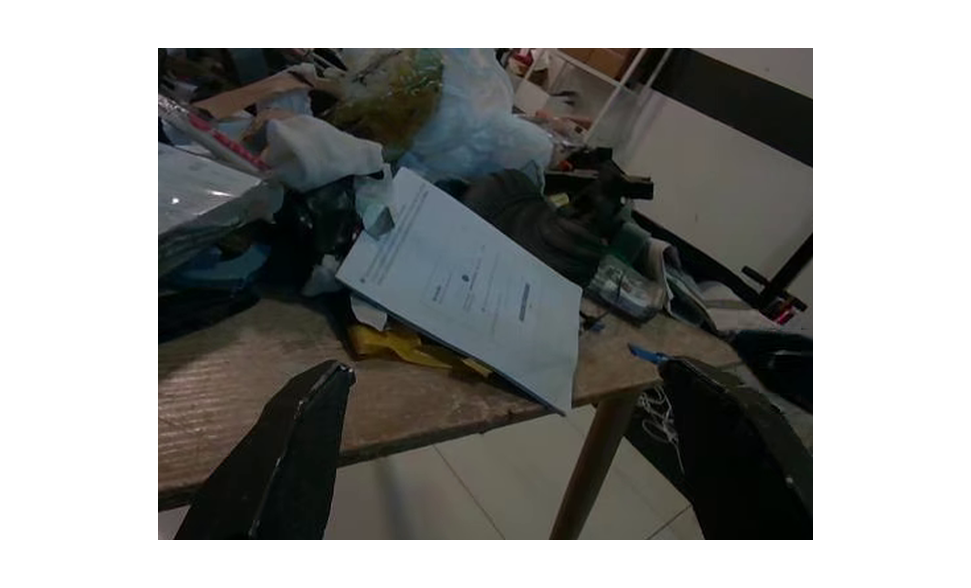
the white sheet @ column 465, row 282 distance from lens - 33.4 centimeters
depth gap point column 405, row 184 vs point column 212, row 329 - 11.0 centimeters
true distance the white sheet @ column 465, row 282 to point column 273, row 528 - 26.9 centimeters
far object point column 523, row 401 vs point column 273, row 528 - point column 523, row 401
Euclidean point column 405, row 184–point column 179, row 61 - 20.9 centimeters
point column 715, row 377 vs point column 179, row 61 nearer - point column 715, row 377
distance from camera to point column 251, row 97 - 35.2 centimeters
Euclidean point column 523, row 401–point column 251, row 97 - 26.4 centimeters
